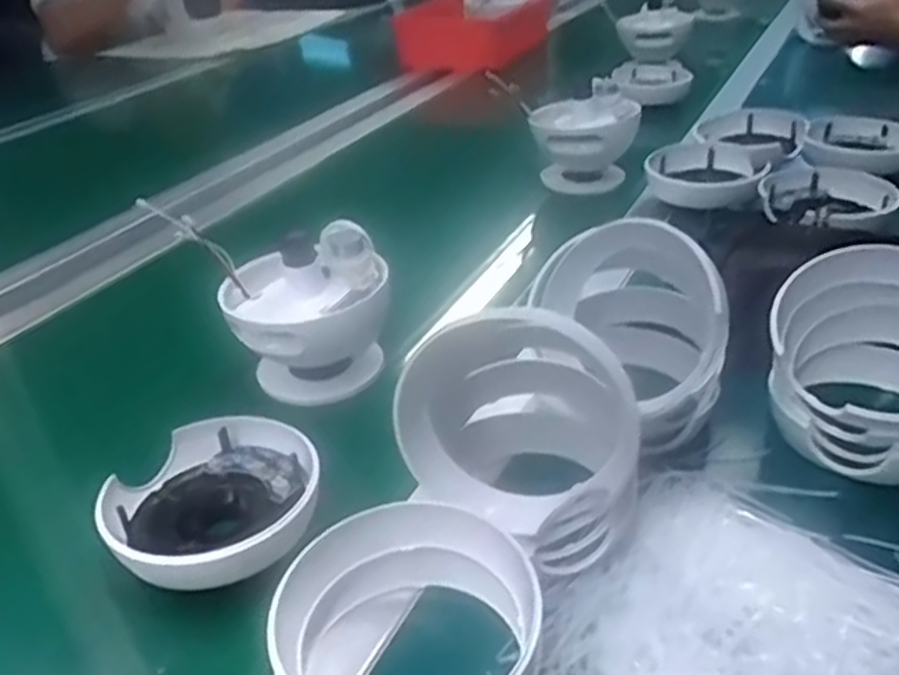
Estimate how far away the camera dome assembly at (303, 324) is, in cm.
58.6
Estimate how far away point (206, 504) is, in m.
0.45
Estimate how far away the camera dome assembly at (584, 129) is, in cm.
90.0
